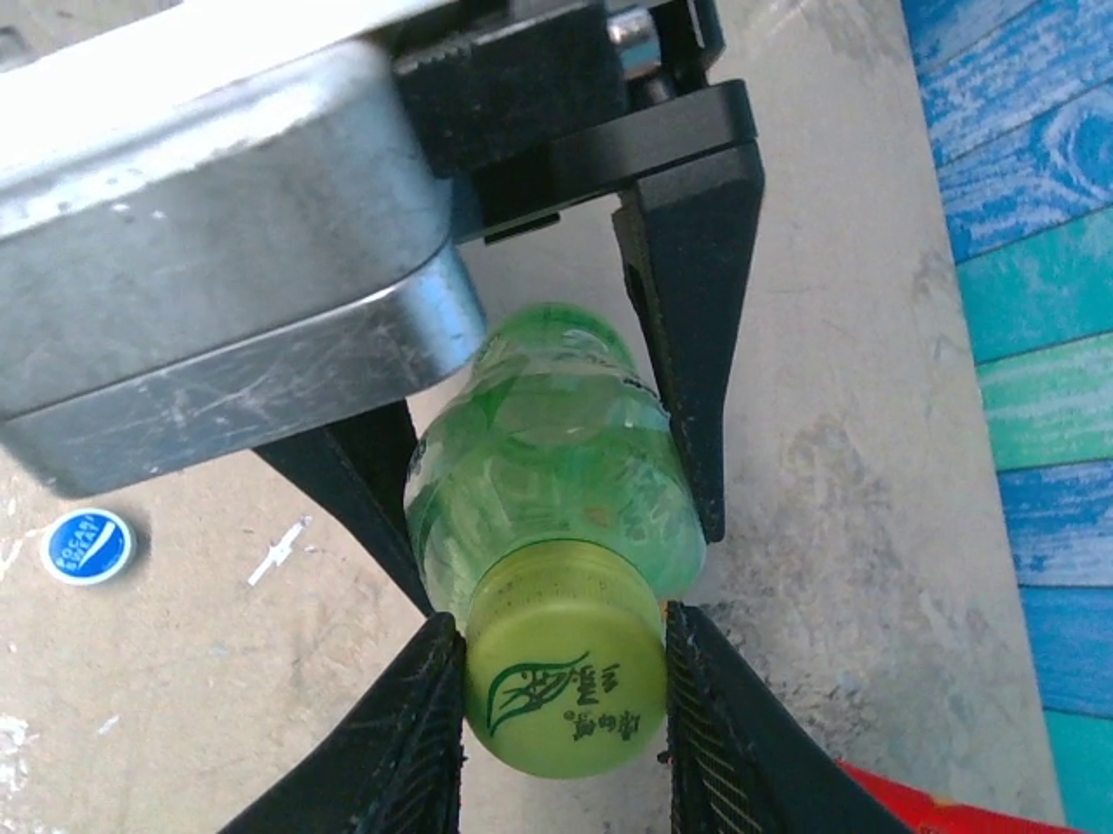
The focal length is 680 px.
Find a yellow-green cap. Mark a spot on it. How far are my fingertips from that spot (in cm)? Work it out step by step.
Where the fingertips would meet: at (567, 645), depth ≈ 9.6 cm
Yellow-green cap: at (566, 633), depth ≈ 9.0 cm
Ahead = object depth - fingertip depth = 9.0 - 9.6 = -0.6 cm
Right of the fingertips ≈ 0.0 cm
Down from the fingertips ≈ -0.4 cm
Straight-line distance = sqrt(ahead^2 + right^2 + down^2) = sqrt((-0.6)^2 + 0.0^2 + (-0.4)^2) = 0.7 cm
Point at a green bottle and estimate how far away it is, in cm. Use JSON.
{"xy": [550, 511], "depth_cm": 11.7}
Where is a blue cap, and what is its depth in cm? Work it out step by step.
Pixel: (87, 546)
Opposite edges: (59, 519), (114, 574)
Size in pixels = sqrt((114 - 59)^2 + (574 - 519)^2) = 78 px
Physical size ≈ 2.9 cm
Depth = focal length * physical size / size in pixels = 680 * 2.9 / 78 = 25.3 cm
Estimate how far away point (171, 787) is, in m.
0.266
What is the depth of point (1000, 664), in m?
0.513
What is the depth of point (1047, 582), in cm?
54.0
